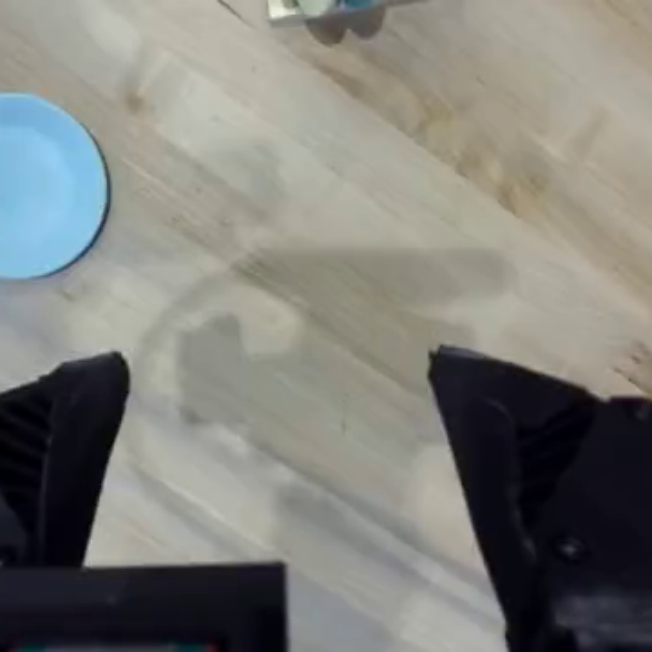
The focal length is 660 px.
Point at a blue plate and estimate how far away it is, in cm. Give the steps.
Pixel: (13, 185)
Endpoints: (14, 95), (14, 278)
Size in pixels = 278 - 95 = 183 px
Physical size: about 11.3 cm
Distance from the camera = focal length * physical size / size in pixels = 660 * 11.3 / 183 = 40.8 cm
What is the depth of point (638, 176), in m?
0.442
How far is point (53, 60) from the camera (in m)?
0.416
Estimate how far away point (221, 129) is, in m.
0.425
